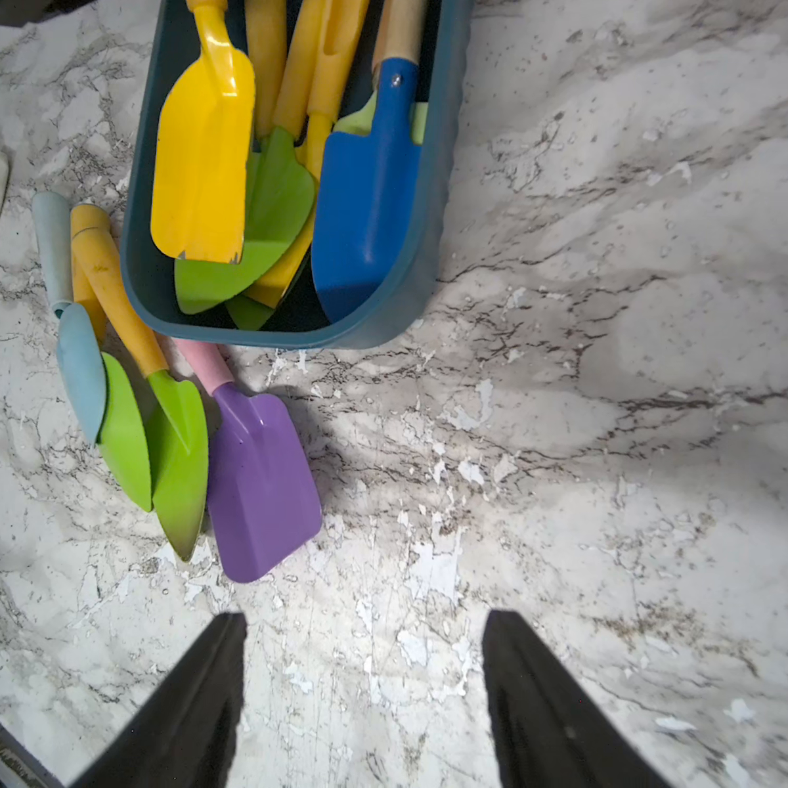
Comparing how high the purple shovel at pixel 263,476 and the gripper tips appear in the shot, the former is higher.
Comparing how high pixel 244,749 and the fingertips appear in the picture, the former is lower.
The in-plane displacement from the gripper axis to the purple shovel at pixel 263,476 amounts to 2.0 inches to the left and 2.5 inches down.
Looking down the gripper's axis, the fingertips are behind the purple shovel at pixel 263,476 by 5.5 inches.
